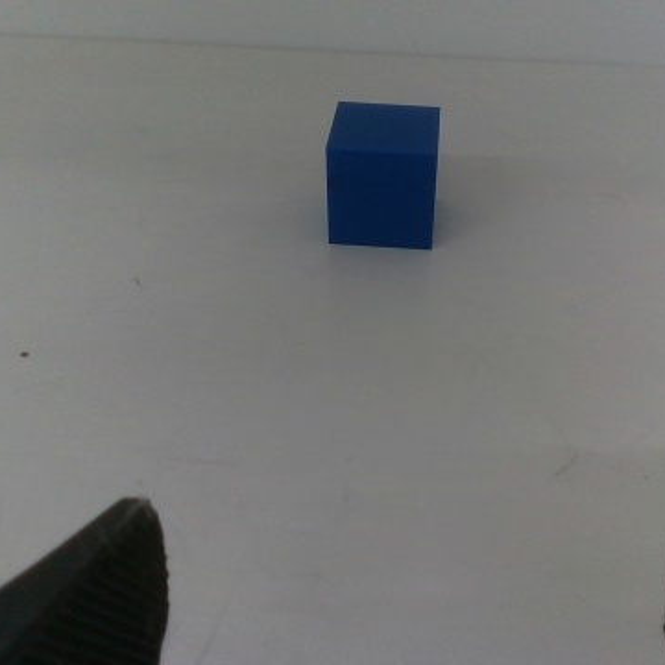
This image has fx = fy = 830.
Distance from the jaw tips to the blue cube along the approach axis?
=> 286 mm
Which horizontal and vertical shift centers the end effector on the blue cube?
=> left: 6 mm / up: 4 mm
